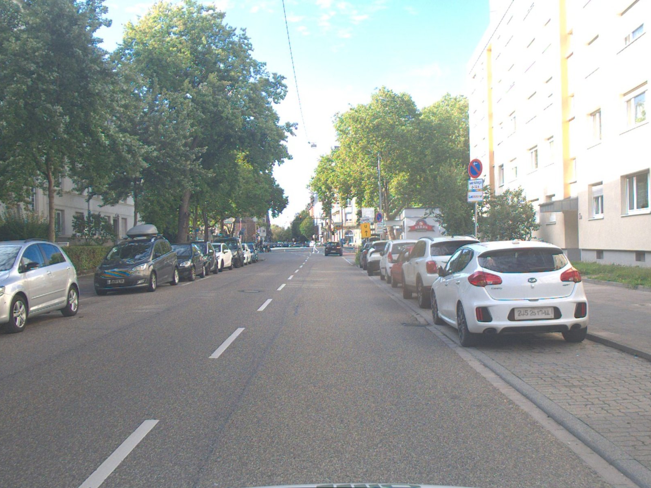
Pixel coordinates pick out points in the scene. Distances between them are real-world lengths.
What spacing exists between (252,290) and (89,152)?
33.9 ft

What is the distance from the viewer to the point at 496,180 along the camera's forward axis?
45.8 meters

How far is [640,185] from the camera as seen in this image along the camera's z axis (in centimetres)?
2315

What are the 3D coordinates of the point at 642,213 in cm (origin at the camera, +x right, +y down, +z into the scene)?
(1049, -96, 2157)

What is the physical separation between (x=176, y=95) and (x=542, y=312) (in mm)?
35599

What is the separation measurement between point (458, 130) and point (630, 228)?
56617 millimetres

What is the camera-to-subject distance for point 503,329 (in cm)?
905

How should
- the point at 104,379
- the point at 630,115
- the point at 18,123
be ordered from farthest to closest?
the point at 630,115 → the point at 18,123 → the point at 104,379

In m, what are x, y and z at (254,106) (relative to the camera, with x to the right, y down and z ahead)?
(-5.09, -9.36, 46.90)

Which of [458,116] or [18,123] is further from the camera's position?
[458,116]

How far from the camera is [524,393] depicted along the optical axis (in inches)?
264

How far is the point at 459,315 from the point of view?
30.5 ft

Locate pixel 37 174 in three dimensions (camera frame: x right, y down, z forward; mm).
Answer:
(-9537, -2192, 21852)

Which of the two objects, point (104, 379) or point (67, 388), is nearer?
point (67, 388)

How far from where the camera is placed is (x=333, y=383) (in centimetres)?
708

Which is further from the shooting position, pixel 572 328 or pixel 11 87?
pixel 11 87

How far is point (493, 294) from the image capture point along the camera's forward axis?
908 centimetres

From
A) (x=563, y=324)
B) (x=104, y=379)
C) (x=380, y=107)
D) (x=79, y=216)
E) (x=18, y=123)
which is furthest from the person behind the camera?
(x=380, y=107)

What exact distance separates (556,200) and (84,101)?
70.4ft

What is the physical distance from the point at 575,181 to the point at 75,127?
69.4 feet

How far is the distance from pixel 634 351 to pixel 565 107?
23.8m

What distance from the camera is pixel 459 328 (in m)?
9.16

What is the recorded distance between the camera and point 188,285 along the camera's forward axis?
2309cm
